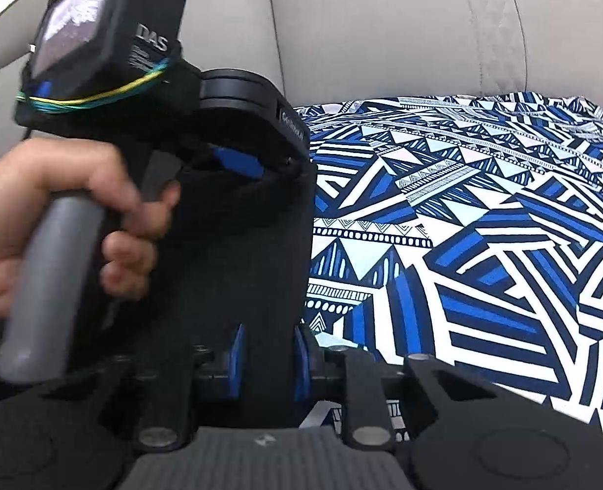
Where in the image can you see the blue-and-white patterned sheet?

(491, 273)

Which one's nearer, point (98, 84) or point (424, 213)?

I'd say point (98, 84).

